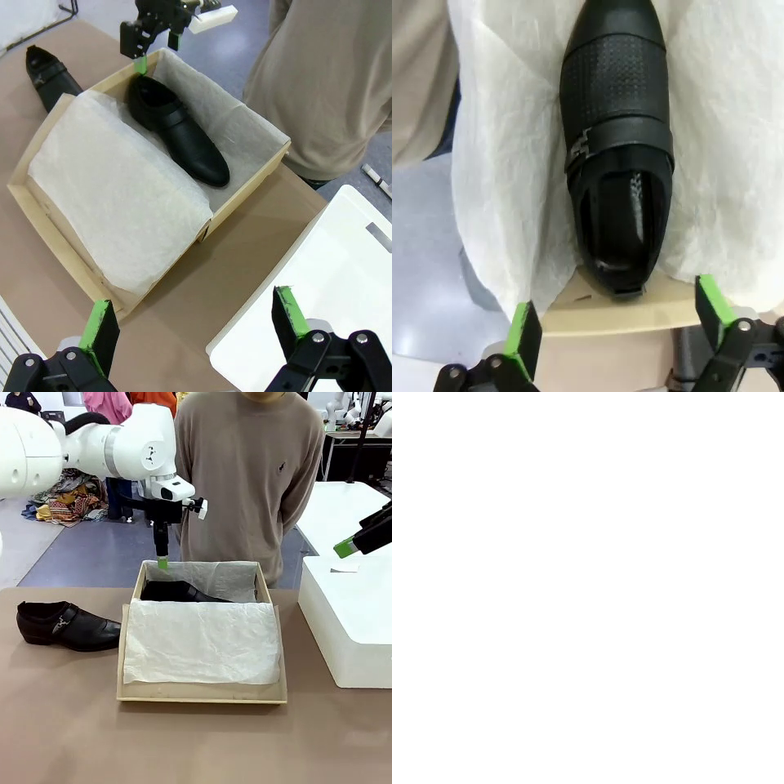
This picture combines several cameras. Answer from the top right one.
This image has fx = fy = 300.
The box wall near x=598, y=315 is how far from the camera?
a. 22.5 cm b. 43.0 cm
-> a. 22.5 cm
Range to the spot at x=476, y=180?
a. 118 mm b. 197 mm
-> b. 197 mm
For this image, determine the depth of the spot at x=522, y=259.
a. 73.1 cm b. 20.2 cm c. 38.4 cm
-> b. 20.2 cm
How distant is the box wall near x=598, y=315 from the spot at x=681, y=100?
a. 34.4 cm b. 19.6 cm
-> b. 19.6 cm
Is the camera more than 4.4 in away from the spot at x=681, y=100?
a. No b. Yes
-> b. Yes
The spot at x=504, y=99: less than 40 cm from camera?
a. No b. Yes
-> b. Yes
